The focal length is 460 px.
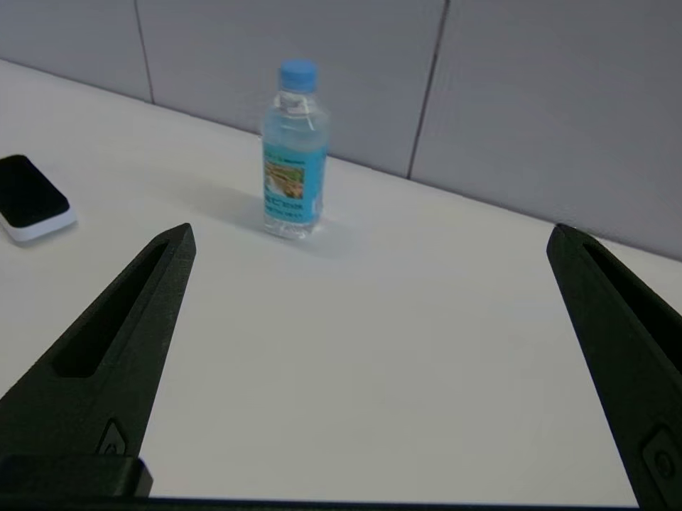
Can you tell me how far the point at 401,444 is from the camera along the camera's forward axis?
326 millimetres

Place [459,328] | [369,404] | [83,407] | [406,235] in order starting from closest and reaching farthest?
[83,407]
[369,404]
[459,328]
[406,235]

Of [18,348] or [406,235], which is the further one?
[406,235]

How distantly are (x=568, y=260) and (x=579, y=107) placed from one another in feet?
1.342

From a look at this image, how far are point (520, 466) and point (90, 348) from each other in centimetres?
32.1

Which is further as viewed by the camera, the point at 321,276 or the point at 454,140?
the point at 454,140

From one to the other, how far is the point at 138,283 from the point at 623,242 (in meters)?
0.561

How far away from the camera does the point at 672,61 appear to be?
0.406 meters

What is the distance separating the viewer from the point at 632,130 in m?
0.451

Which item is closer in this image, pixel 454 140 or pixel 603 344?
pixel 603 344

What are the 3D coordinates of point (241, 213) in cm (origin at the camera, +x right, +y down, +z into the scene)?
(-11.0, -4.6, 50.7)

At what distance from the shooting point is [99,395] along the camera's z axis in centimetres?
7.2

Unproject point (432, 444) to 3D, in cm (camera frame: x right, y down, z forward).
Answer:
(6.5, 13.5, 32.9)

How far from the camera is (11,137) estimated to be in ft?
1.906

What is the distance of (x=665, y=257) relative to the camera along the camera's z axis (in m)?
0.515

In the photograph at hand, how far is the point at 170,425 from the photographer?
320 mm

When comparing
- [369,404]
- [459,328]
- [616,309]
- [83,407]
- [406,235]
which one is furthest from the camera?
[406,235]

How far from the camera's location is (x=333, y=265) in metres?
0.457

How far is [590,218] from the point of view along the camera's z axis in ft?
1.719

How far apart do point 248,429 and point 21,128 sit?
0.544 metres

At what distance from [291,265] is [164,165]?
23.8 centimetres

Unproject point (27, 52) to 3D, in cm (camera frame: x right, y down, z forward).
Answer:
(-50.8, -32.8, 72.3)

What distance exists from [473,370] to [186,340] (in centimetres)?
23.8
